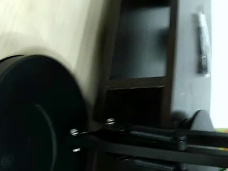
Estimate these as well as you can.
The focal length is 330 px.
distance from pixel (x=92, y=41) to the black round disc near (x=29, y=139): 7 inches
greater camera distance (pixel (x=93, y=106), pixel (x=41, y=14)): pixel (x=93, y=106)
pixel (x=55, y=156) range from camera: 13 inches
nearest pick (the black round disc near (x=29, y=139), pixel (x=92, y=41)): the black round disc near (x=29, y=139)
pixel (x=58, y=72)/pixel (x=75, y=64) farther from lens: pixel (x=75, y=64)
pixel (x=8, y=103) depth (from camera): 11 inches
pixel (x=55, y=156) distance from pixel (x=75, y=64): 4 inches
